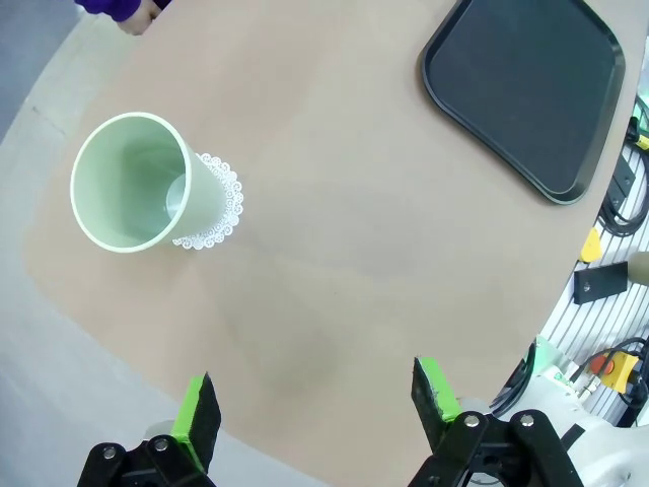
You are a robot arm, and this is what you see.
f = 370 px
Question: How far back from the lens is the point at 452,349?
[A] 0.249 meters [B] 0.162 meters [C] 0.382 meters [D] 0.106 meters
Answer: [C]

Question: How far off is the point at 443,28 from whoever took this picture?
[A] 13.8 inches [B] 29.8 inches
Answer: [A]

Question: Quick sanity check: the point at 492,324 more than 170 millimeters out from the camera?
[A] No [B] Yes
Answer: [B]

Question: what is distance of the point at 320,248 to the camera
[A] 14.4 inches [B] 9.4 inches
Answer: [A]

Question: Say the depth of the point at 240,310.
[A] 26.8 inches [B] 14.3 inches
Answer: [B]

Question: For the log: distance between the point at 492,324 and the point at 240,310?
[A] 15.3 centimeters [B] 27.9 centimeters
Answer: [B]

